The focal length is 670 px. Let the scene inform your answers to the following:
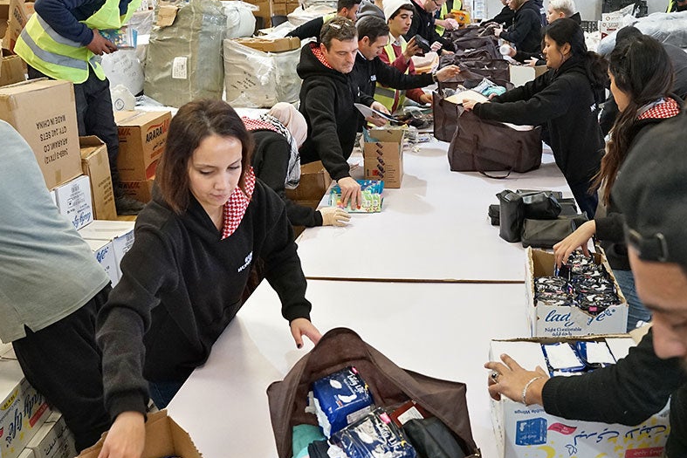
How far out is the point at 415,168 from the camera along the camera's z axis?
352cm

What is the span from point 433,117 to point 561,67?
1038mm

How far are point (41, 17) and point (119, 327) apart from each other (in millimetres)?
2556

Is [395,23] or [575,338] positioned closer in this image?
[575,338]

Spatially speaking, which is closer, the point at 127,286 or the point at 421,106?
the point at 127,286

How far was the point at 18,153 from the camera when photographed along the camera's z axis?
2187 millimetres

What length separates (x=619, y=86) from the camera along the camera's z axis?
7.59ft

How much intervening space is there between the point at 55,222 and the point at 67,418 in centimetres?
64

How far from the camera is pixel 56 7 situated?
11.3 ft

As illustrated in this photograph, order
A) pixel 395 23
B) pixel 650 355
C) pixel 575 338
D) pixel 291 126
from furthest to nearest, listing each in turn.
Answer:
pixel 395 23
pixel 291 126
pixel 575 338
pixel 650 355

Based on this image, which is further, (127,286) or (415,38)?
(415,38)

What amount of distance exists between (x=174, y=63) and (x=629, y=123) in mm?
4623

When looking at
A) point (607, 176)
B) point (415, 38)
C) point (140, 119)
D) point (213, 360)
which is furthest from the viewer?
point (415, 38)

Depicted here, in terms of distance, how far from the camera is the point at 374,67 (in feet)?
13.5

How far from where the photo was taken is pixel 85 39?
3.57m

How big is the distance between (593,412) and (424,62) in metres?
4.17

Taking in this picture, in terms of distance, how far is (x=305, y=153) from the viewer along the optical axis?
3.35m

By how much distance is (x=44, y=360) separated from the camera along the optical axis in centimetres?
222

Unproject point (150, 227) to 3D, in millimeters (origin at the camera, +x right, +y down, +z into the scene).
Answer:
(-472, -5, 1699)

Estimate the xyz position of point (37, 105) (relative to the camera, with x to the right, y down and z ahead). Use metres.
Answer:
(-1.29, -0.53, 2.96)

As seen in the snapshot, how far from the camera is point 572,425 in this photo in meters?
1.31

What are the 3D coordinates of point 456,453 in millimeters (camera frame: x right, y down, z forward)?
(202, 400, 1201)

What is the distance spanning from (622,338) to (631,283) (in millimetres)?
887
